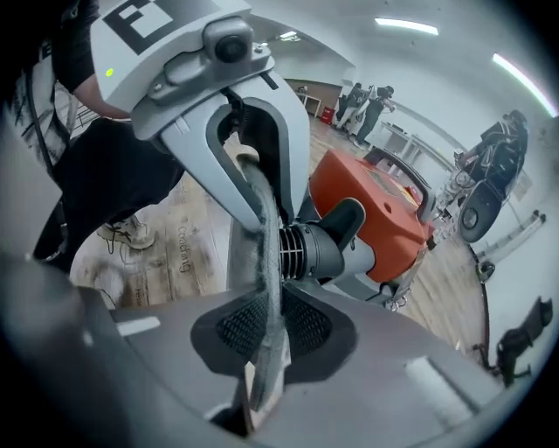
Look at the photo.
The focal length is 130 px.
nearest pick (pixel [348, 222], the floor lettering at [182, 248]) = pixel [348, 222]
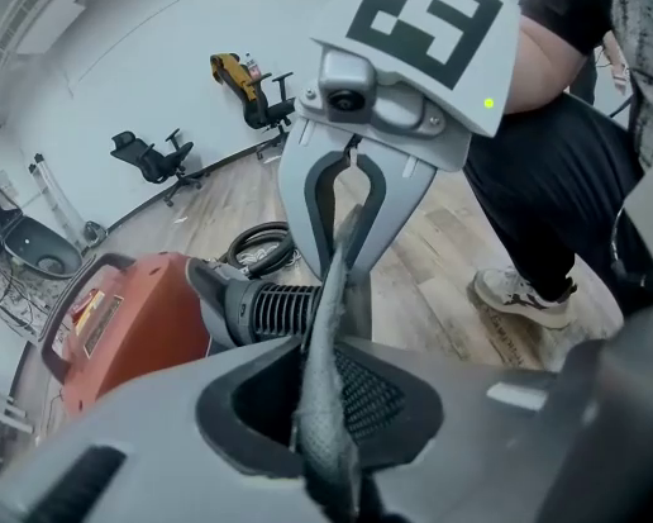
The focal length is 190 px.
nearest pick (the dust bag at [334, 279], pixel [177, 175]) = dust bag at [334, 279]
